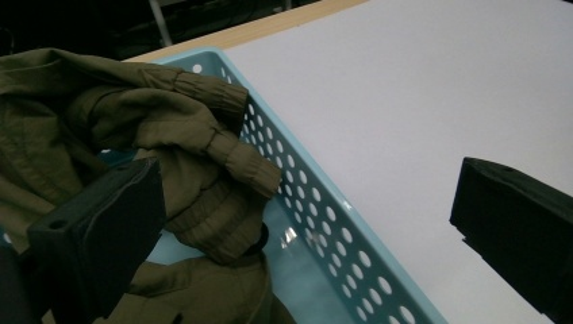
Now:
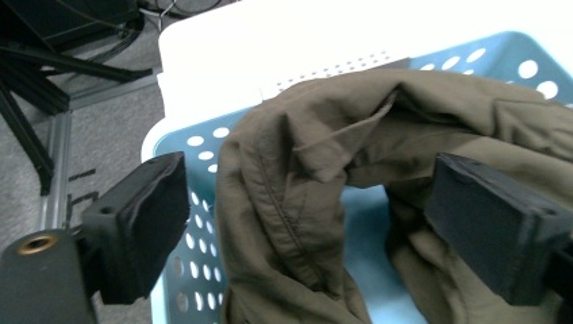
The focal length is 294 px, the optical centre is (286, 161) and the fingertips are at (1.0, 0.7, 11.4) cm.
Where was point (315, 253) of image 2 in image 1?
[51, 175]
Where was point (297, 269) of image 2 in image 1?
[44, 191]
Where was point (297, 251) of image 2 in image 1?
[38, 174]
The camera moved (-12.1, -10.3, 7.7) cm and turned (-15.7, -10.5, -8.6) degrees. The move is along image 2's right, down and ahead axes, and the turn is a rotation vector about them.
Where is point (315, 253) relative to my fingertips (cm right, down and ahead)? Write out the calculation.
In image 1: (51, 175)
Lens distortion: small
Without the rotation = (51, 175) rotated by (15.7, 10.5, 8.6) degrees = (128, 67)
Parallax in x = 128 - 315 = -187 px
Pixels from centre = 128 - 286 = -158 px
Depth = (focal length × move right - pixels from centre × move ahead) / parallax = (294 × (-12.1) - (-158) × 7.7) / (-187) = (-3557.4 - (-1216.6)) / (-187) = -2340.8 / (-187) = 12.5 cm
Right of the camera = (x - centre x) × depth / focal length = (315 - 286) × 12.5 / 294 = 1.2 cm
Down from the camera = (y - centre y) × depth / focal length = (253 - 161) × 12.5 / 294 = 3.9 cm
From the fingertips = (right, down, depth) - fingertips = (1.2, 3.9, 12.5) - (1.0, 0.7, 11.4) = (0.2, 3.2, 1.1) cm
Is that point where the fingertips would close? no
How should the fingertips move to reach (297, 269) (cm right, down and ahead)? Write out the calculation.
In image 1: (44, 191)
Lens distortion: small
Without the rotation = (44, 191) rotated by (15.7, 10.5, 8.6) degrees = (123, 82)
Parallax in y = 82 - 269 = -187 px
Pixels from centre = 82 - 161 = -79 px
Depth = (focal length × move down - pixels from centre × move ahead) / parallax = (294 × (-10.3) - (-79) × 7.7) / (-187) = (-3028.2 - (-608.3)) / (-187) = -2419.9 / (-187) = 12.9 cm
Right of the camera = (x - centre x) × depth / focal length = (297 - 286) × 12.9 / 294 = 0.5 cm
Down from the camera = (y - centre y) × depth / focal length = (269 - 161) × 12.9 / 294 = 4.7 cm
From the fingertips = (right, down, depth) - fingertips = (0.5, 4.7, 12.9) - (1.0, 0.7, 11.4) = (-0.5, 4.0, 1.5) cm
Is that point where the fingertips would close? no
